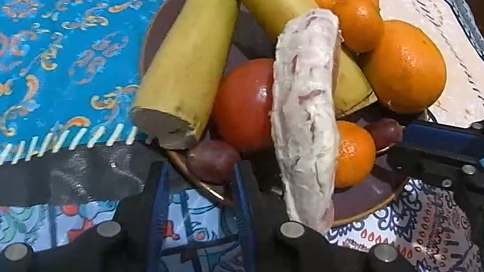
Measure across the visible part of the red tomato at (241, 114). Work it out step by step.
Physical size ≈ 4.2 cm
Opposite edges: (241, 152), (242, 64)
Size in pixels = √((242 − 241)² + (152 − 64)²) = 88 px
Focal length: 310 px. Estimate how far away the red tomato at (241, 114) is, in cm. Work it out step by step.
Distance from the camera = focal length × physical size / size in pixels = 310 × 4.2 / 88 = 14.8 cm
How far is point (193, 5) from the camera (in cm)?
17.0
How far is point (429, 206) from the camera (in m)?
0.152
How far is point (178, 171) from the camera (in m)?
0.156
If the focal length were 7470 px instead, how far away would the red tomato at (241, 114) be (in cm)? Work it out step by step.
Distance from the camera = focal length × physical size / size in pixels = 7470 × 4.2 / 88 = 356.5 cm
